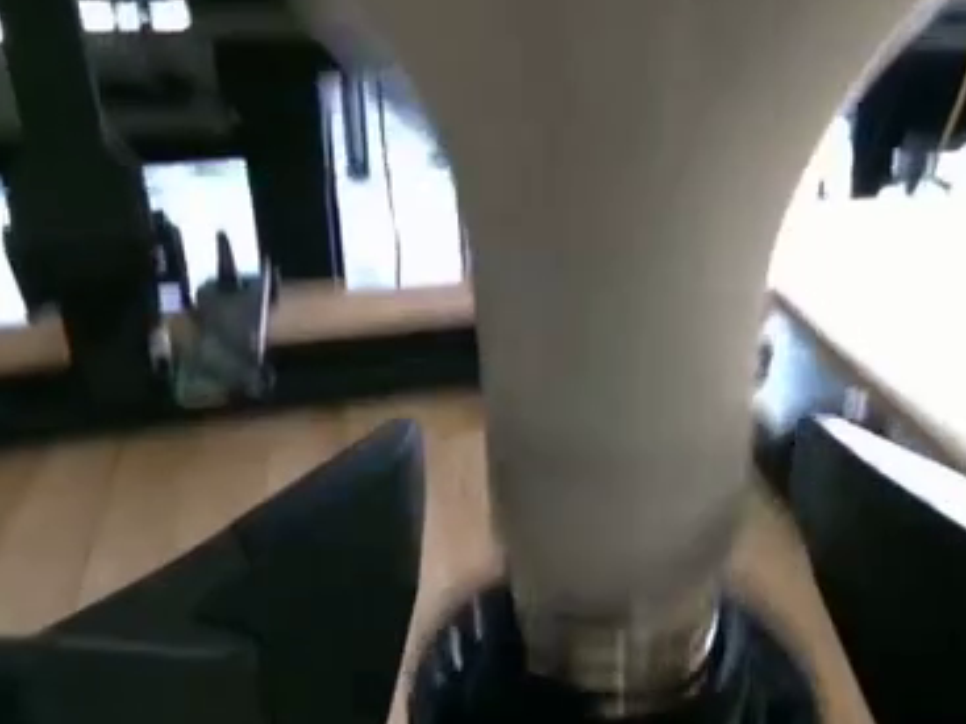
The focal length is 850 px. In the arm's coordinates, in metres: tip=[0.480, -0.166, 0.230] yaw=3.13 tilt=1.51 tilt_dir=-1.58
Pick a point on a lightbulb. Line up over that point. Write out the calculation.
Lightbulb: pixel (640, 146)
Going straight down, the gripper lands: below the picture
Offset right in the picture ≈ -0.001 m
Offset up in the picture ≈ -0.010 m (measured in the arm's xy plane; from this camera angle, the point appears above the landing spot)
Picture right, in the arm's axes = (cos(yaw), sin(yaw)) = (cos(3.13), sin(3.13)) = (-1.000, 0.012)
Picture up, in the arm's axes = (-sin(yaw), cos(yaw)) = (-0.012, -1.000)
Move = offset right * picture right + offset up * picture up = -0.001 * (-1.000, 0.012) + (-0.010) * (-0.012, -1.000) = (0.001, 0.010) m
New position = tip + move = (0.480, -0.166) + (0.001, 0.010) = (0.481, -0.156) m
Length of the move = sqrt(0.001^2 + 0.010^2) = 0.010 m
Lined up before moving (within 0.02 m)? 0.010 < 0.02, so yes
